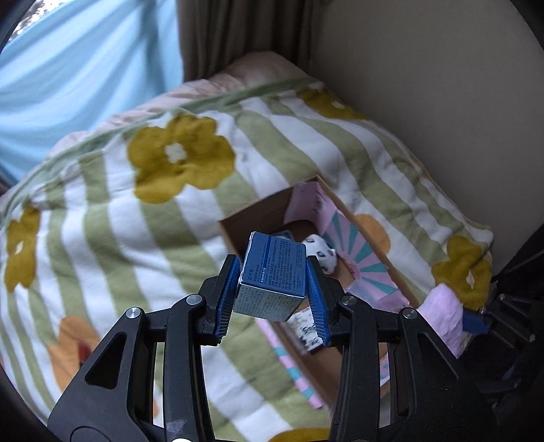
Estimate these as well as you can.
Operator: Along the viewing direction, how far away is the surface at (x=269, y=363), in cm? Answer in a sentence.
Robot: Measured from the camera, the surface at (x=269, y=363) is 25.4 cm away.
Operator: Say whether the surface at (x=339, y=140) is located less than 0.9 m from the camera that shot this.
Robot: yep
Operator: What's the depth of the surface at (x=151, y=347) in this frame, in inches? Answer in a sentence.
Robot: The surface at (x=151, y=347) has a depth from the camera of 2.4 in.
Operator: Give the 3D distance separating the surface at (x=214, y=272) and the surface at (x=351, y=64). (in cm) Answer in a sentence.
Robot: From the surface at (x=214, y=272) to the surface at (x=351, y=64) it is 84.7 cm.
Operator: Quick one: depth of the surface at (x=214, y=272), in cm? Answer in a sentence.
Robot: The z-distance from the camera to the surface at (x=214, y=272) is 32.6 cm.
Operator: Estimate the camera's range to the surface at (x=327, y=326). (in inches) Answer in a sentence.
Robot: The depth of the surface at (x=327, y=326) is 2.7 in.
